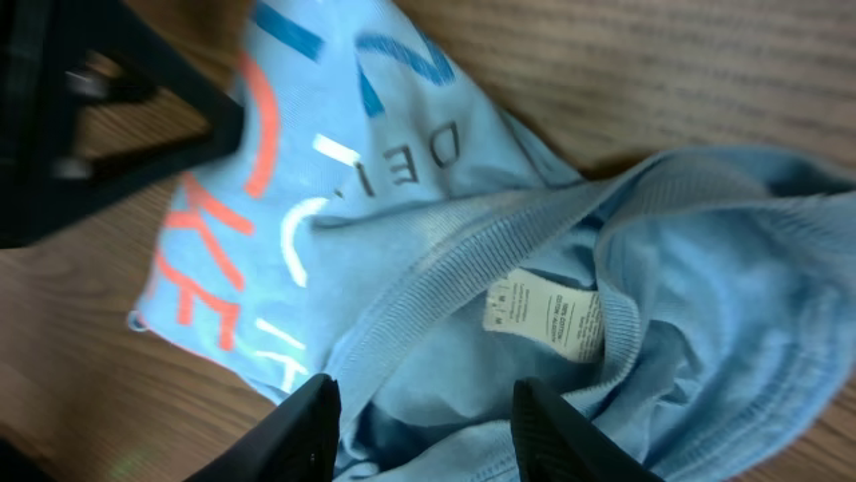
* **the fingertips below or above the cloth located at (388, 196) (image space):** below
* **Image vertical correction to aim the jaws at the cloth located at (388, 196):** up
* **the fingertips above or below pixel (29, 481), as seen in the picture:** above
